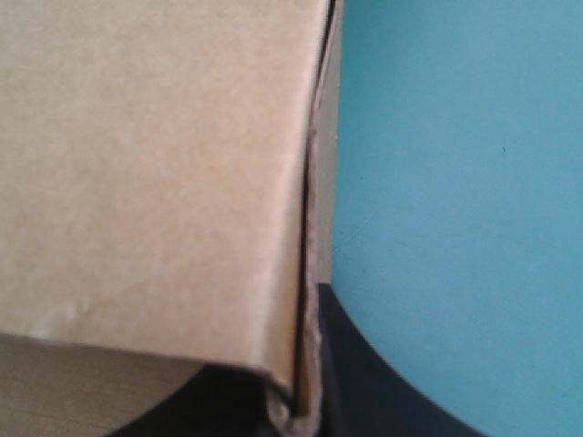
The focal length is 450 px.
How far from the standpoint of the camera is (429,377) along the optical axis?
0.810ft

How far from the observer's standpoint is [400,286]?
265 millimetres

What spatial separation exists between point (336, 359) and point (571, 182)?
9.90 inches

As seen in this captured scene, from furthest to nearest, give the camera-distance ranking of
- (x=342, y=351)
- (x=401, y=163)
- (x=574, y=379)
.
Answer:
(x=401, y=163) > (x=574, y=379) > (x=342, y=351)

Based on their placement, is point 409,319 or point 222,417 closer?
point 222,417

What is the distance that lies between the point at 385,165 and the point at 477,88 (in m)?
0.082

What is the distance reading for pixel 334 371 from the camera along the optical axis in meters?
0.078

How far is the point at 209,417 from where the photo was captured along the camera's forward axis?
0.209 feet

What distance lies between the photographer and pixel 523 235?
0.871 ft

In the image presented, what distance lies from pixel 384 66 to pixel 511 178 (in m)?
0.113

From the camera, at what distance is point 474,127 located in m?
0.293

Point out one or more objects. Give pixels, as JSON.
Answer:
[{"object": "box", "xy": [156, 182]}]

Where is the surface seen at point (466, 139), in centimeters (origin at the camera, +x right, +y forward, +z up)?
(11.3, 29.1, 3.7)

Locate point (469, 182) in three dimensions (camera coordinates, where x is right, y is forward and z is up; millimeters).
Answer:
(111, 281, 9)

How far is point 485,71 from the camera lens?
1.004 ft

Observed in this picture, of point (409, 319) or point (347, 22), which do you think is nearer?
point (409, 319)

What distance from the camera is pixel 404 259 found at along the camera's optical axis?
0.885 feet

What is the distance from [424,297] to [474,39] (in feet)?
0.601
